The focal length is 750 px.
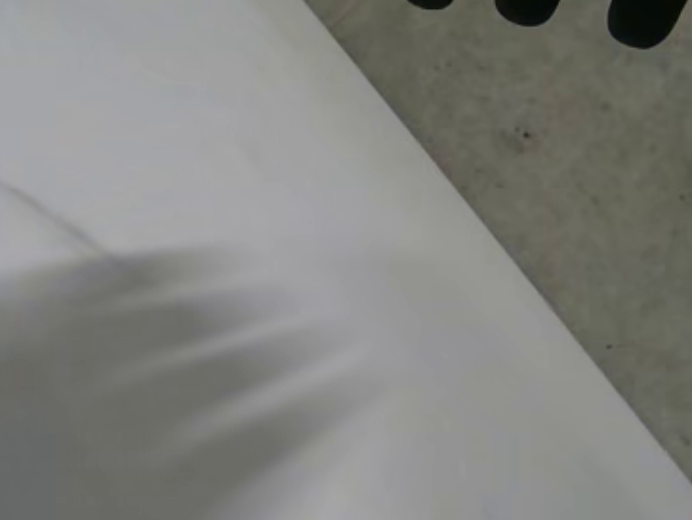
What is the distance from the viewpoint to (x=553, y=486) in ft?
1.285

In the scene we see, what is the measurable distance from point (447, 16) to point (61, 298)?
0.562 metres

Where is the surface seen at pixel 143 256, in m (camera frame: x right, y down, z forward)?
(-0.069, -0.001, 0.253)

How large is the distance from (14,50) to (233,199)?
0.107m

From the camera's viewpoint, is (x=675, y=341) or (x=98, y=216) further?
(x=675, y=341)

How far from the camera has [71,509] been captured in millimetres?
167

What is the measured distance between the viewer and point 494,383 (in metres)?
0.426

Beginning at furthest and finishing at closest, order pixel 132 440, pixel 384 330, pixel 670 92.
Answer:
pixel 670 92
pixel 384 330
pixel 132 440

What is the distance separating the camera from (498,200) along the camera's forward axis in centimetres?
68.7

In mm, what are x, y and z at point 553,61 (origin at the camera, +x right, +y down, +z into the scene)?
(177, -169, 658)

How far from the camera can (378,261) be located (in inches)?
16.32

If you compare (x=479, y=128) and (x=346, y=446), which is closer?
(x=346, y=446)

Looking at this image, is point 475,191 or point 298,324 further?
point 475,191

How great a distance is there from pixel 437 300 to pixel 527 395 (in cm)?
8.1

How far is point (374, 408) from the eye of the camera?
30.4 cm

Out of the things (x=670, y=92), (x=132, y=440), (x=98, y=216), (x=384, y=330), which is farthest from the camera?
(x=670, y=92)

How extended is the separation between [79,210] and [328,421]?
11.5 cm

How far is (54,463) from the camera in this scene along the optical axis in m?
0.172

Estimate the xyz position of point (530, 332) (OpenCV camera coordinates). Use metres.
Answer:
(0.135, 0.054, 0.564)

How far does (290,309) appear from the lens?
1.005 feet

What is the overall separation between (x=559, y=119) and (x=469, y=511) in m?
0.438

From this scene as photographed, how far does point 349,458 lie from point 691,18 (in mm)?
510

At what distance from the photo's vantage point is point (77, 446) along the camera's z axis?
180 millimetres
